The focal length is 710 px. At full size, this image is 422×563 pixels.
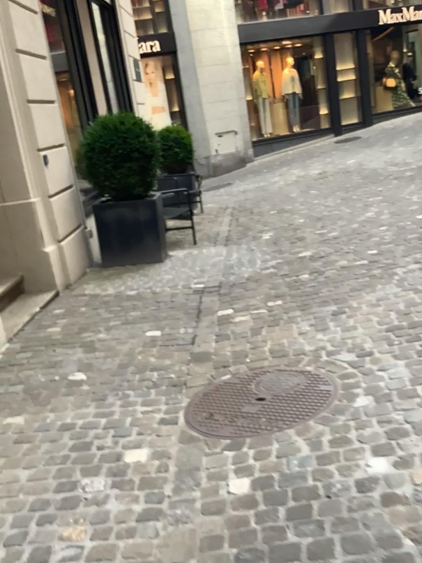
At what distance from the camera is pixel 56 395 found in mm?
3601

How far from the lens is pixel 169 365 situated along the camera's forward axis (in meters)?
3.82

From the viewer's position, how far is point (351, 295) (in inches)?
171

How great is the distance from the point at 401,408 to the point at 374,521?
29.2 inches

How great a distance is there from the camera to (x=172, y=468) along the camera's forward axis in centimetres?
274

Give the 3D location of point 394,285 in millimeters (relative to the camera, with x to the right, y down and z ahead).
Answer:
(1125, 26, 4331)

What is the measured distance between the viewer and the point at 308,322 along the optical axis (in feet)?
13.3

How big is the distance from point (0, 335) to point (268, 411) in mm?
1967

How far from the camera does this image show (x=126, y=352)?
4.12 meters

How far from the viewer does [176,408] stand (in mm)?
3288

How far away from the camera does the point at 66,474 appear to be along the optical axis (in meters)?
2.77

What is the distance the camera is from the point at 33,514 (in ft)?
8.26

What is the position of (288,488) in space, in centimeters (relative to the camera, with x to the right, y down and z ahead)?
(27, 72, 244)

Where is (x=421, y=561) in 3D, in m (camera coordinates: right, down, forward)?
(0.58, 0.78, 1.92)
